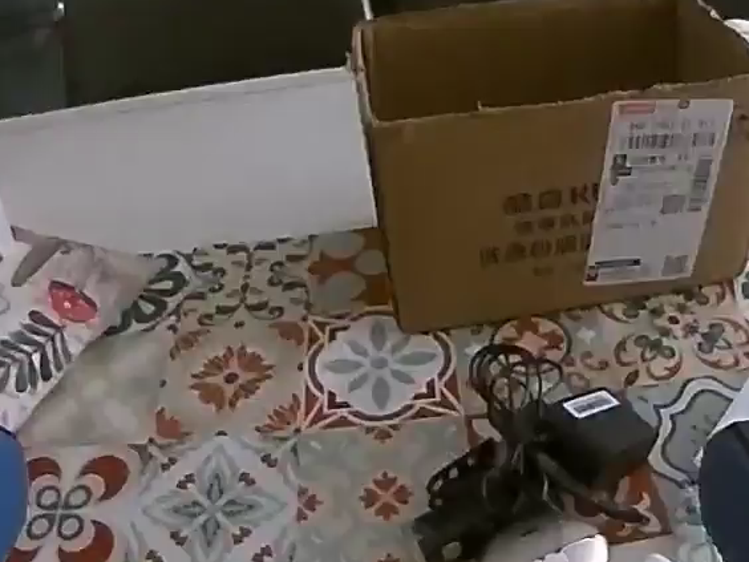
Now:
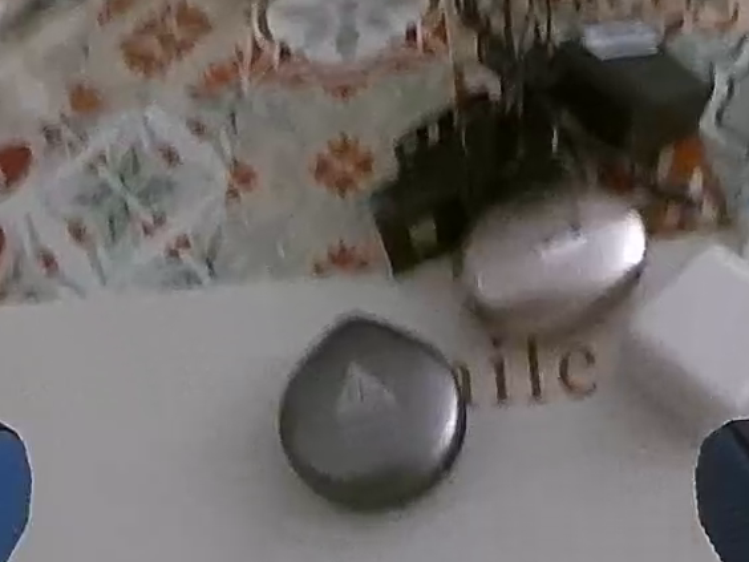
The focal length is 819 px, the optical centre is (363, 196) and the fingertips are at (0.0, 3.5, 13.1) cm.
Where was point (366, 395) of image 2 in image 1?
out of view
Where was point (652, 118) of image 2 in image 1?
[614, 461]
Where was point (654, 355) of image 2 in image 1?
out of view
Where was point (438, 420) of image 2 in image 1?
out of view
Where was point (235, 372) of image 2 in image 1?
out of view
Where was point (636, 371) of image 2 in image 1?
out of view
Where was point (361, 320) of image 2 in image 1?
out of view
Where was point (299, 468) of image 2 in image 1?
out of view
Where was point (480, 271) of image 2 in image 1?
out of view
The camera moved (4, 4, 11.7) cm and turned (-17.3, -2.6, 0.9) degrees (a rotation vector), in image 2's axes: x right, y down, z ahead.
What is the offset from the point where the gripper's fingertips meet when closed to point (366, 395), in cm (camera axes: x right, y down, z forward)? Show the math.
In image 1: out of view, so can't triangulate
Depth by eye ≈ 22.7 cm
Right of the camera = (x − centre x) × depth ÷ focal length = (366 − 363) × 22.7 ÷ 819 = 0.1 cm
Down from the camera = (y − centre y) × depth ÷ focal length = (395 − 196) × 22.7 ÷ 819 = 5.5 cm
Offset = (right, down, depth) − fingertips = (0.1, 5.5, 22.7) − (0.0, 3.5, 13.1) = (0.1, 2.0, 9.6) cm
Between the fingers? no
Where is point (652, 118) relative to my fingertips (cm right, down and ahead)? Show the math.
In image 1: (614, 461)
Lens distortion: too large to triangulate
Depth by eye ≈ 27.3 cm
Right of the camera ≈ 10.1 cm
Down from the camera ≈ -2.7 cm
Offset = (right, down, depth) − fingertips = (10.1, -2.7, 27.3) − (0.0, 3.5, 13.1) = (10.1, -6.2, 14.2) cm
Between the fingers? no
